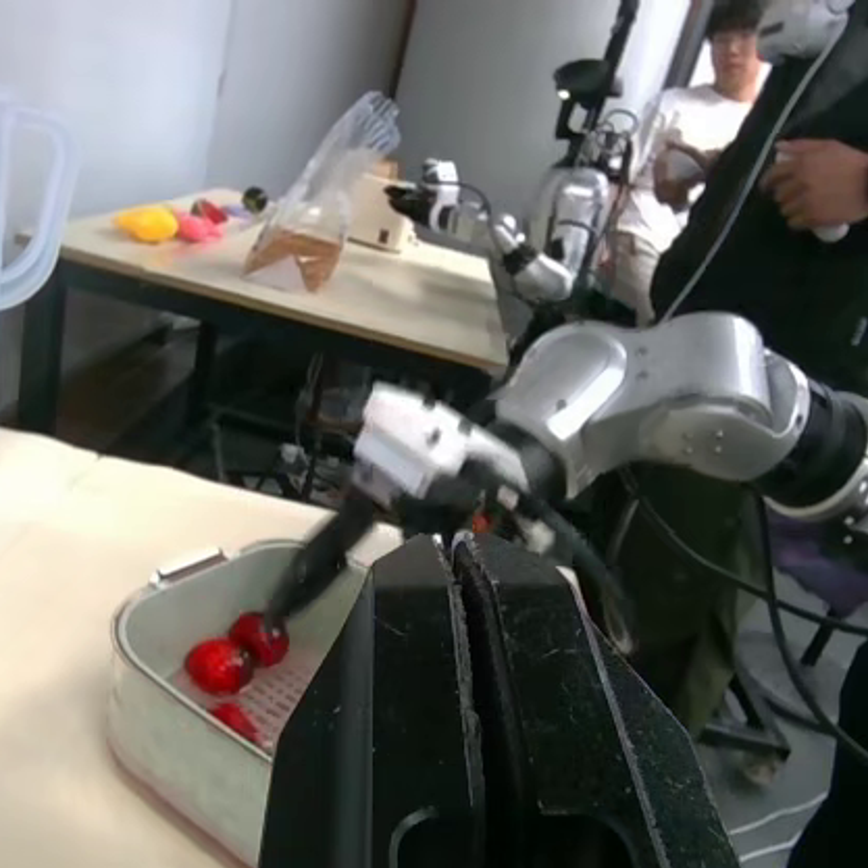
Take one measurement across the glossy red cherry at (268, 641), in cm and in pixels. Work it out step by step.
True size ~ 3.1 cm
Edges: (240, 616), (285, 657)
Size in the image = sqrt((285 - 240)**2 + (657 - 616)**2) = 61 px
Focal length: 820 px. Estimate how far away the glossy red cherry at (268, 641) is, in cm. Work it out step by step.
Distance = focal length * true size / size in the image = 820 * 3.1 / 61 = 41.7 cm
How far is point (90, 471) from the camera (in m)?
0.63
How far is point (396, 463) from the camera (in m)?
0.33
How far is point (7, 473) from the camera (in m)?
0.59
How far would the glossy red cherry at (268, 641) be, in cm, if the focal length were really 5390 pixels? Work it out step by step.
Distance = focal length * true size / size in the image = 5390 * 3.1 / 61 = 273.9 cm
